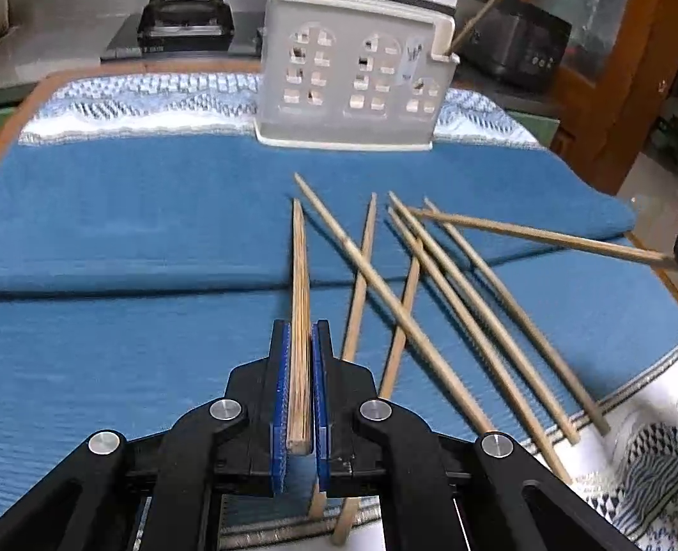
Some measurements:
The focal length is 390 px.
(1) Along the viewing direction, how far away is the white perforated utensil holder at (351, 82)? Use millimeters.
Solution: 324mm
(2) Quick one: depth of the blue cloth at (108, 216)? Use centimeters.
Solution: 24.4cm
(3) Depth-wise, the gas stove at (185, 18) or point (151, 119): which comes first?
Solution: point (151, 119)
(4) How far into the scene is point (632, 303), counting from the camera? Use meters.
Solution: 0.317m
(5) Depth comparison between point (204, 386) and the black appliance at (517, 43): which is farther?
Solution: the black appliance at (517, 43)
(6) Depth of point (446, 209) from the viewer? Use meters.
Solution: 0.337m
